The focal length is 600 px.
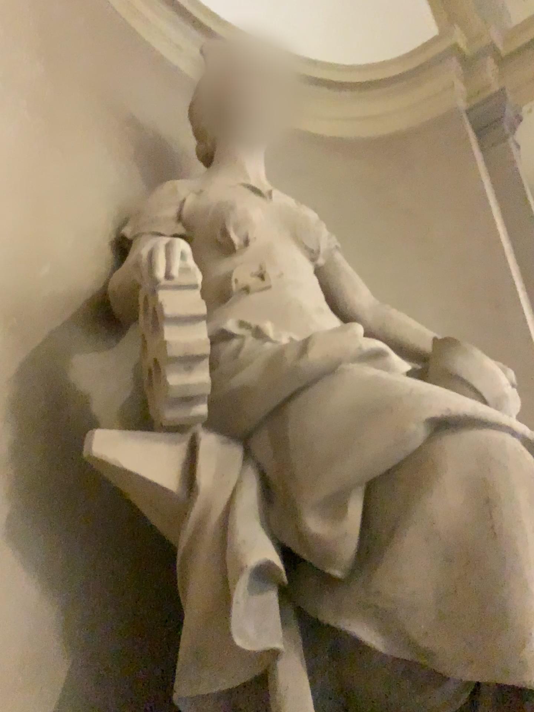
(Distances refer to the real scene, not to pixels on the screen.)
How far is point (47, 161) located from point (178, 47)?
67.7 inches

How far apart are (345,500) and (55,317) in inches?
47.6

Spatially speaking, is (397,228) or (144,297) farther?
(397,228)

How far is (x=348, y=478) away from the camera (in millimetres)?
1419

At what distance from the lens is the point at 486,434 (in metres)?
1.38

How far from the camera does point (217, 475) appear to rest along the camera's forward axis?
1638 mm

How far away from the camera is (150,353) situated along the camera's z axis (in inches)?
68.9

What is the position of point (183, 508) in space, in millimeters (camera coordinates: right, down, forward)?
(-230, 422, 1634)

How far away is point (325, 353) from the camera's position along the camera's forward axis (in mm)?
1646

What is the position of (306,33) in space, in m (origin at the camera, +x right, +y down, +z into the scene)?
(0.26, -2.23, 4.18)

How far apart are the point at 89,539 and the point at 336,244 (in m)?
1.94

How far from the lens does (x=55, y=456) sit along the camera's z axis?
74.6 inches

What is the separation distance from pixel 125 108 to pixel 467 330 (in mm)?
2204

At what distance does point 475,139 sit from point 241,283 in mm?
2528

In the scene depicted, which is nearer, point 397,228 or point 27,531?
point 27,531

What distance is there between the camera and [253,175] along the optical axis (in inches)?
102

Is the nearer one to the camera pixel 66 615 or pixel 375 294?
pixel 66 615

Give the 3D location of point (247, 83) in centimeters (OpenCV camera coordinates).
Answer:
(-9, -120, 266)

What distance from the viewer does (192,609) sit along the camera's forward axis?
153 centimetres

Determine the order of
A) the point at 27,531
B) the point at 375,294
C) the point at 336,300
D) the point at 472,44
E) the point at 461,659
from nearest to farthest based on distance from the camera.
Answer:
the point at 461,659
the point at 27,531
the point at 336,300
the point at 375,294
the point at 472,44

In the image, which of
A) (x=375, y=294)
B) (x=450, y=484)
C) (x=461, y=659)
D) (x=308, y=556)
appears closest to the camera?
(x=461, y=659)

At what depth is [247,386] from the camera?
1680 mm

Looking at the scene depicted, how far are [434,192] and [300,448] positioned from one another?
9.17 ft
